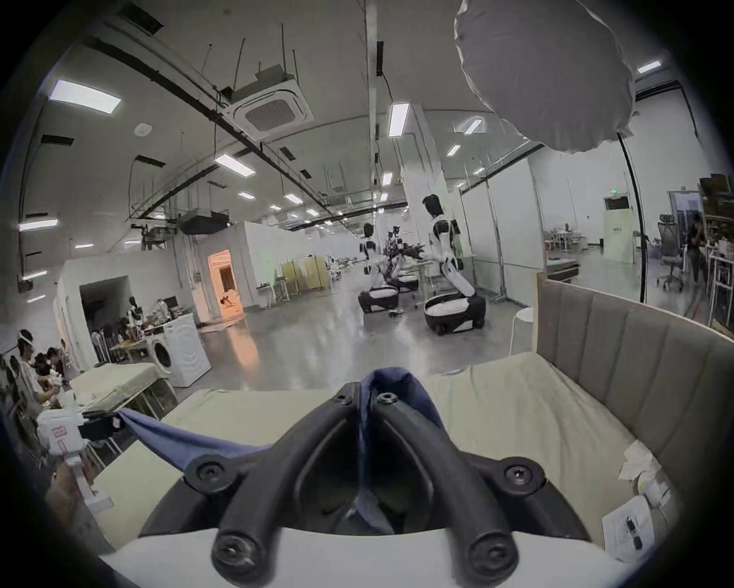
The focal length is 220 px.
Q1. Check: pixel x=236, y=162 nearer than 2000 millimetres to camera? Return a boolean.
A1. False

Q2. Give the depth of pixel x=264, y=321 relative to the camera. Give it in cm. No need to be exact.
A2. Approximately 496 centimetres.

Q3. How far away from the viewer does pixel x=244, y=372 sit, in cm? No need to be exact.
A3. Approximately 234 centimetres.

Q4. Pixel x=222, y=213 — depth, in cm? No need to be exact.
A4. Approximately 597 centimetres.

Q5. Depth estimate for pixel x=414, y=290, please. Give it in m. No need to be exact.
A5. Approximately 4.73 metres.

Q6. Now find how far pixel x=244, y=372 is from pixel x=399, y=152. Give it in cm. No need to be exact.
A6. Approximately 615 centimetres.

